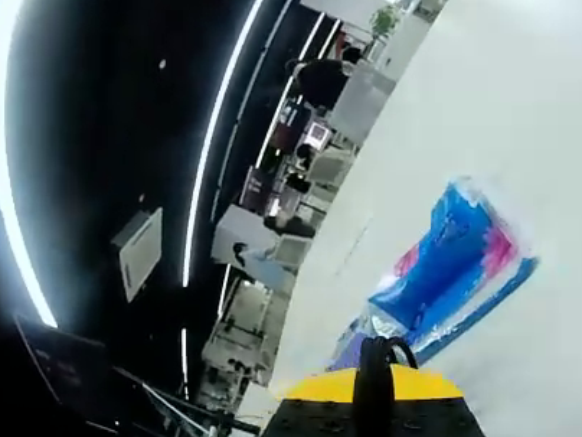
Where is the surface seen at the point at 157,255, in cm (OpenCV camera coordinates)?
(-193.8, 49.9, 404.7)

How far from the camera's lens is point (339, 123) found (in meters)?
1.705

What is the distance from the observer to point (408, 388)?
0.082 metres

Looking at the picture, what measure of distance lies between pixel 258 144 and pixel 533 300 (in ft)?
19.319

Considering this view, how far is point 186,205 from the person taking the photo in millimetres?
4580

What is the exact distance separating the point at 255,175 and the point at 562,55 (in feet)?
12.885

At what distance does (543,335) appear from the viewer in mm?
96

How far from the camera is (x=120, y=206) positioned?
307.6 centimetres

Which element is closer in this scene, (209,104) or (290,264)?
(290,264)

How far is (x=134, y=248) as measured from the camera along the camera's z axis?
10.894 ft

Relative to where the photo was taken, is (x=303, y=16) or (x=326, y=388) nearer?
(x=326, y=388)

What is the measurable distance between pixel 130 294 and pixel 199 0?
347.7 centimetres

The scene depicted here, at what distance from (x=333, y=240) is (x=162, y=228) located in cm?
387.6

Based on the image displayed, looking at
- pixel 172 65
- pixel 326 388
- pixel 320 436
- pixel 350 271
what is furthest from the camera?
pixel 172 65

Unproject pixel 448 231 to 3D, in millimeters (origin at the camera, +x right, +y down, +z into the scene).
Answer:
(97, 8, 170)

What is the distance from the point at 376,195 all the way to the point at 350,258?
12.6cm

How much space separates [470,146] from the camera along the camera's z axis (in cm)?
24.7

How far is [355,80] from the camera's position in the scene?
1.525m

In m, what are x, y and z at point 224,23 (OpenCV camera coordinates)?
(-0.994, -2.404, 3.217)

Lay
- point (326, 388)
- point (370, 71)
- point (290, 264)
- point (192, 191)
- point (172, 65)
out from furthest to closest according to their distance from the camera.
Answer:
point (192, 191) > point (290, 264) > point (172, 65) > point (370, 71) > point (326, 388)

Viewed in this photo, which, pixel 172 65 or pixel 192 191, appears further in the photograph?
pixel 192 191

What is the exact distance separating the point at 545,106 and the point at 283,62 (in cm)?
607.6

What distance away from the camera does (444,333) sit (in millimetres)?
171
